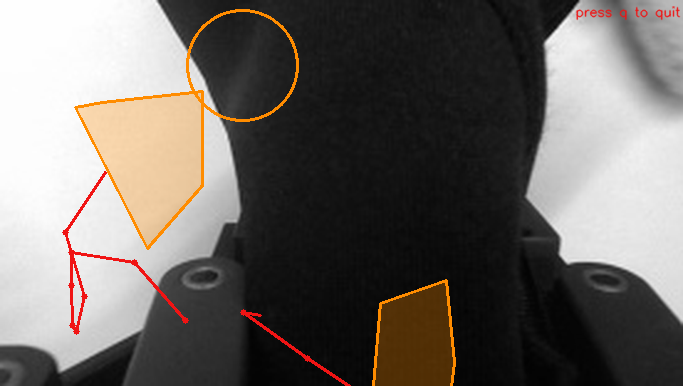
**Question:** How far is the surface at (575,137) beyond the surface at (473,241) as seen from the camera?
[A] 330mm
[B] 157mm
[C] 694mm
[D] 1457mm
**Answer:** [B]

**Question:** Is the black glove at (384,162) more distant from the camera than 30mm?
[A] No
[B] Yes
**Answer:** [B]

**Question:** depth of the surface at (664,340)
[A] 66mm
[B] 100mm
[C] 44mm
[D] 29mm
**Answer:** [A]

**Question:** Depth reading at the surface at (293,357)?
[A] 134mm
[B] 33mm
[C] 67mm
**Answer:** [C]

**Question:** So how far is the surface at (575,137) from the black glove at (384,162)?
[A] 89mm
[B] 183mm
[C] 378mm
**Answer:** [B]

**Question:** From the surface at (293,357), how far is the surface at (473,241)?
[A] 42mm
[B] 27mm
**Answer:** [B]

